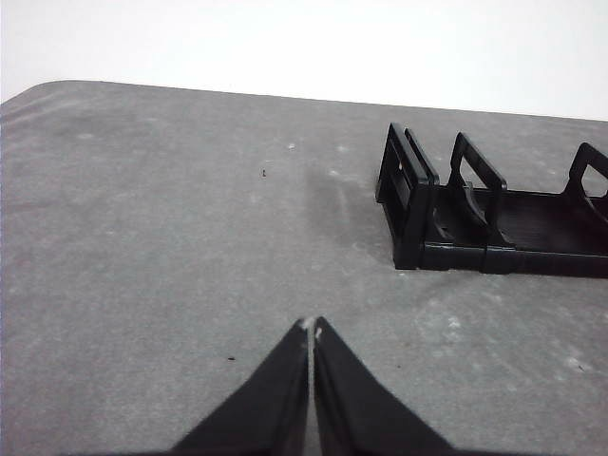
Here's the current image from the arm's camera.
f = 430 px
pixel 182,220 camera depth (inches): 14.8
pixel 453,268 depth from viewpoint (inches): 13.7
pixel 409,373 depth value (inches): 10.1
deeper object, pixel 49,377 vs pixel 420,27: pixel 420,27
deeper of pixel 188,343 and pixel 418,201: pixel 418,201
distance between pixel 418,201 and pixel 453,268 (inches): 2.8
